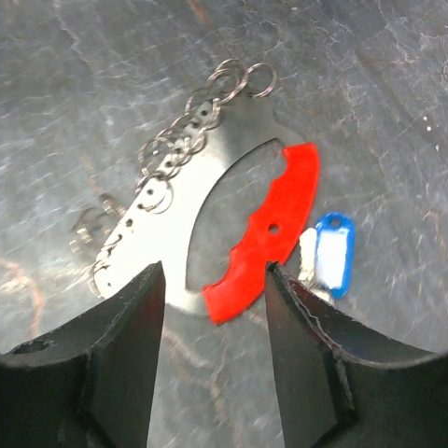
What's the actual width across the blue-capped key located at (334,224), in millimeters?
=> Roughly 20 millimeters.
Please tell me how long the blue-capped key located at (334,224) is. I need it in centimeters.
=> 4.7 centimeters.
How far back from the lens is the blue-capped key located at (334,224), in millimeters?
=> 225 millimeters from the camera.
